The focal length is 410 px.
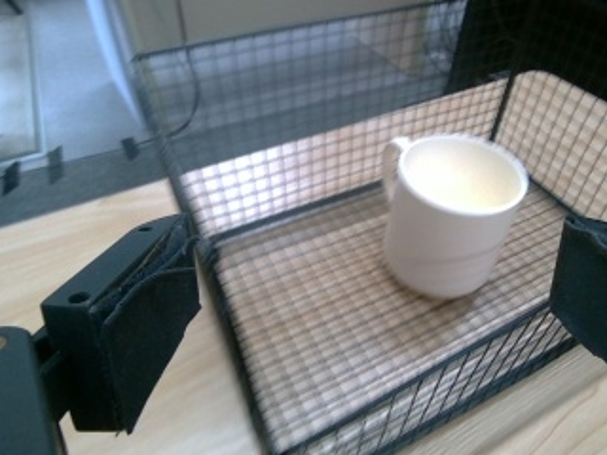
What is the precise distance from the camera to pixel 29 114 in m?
1.731

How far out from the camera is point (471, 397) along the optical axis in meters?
0.251

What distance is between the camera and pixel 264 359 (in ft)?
0.924

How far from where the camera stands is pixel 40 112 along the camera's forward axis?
173.7 centimetres

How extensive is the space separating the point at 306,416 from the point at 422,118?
36.2 cm

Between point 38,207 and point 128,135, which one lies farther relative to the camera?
point 128,135

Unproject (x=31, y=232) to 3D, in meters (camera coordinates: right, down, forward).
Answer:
(-0.237, 0.004, 0.374)

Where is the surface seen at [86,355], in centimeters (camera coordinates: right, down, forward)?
(-3.3, 2.0, 6.6)

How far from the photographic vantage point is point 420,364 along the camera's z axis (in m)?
0.274

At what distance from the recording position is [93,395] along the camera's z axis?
68 millimetres

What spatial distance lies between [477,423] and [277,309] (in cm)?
15.3

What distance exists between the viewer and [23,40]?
2.234m

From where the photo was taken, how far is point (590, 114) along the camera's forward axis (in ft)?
1.575

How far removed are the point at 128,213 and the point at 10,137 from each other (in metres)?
1.581

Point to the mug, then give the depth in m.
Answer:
(450, 228), 0.243 m

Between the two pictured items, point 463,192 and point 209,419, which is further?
point 463,192

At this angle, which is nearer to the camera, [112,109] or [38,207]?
[38,207]

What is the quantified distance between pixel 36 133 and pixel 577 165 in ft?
5.914
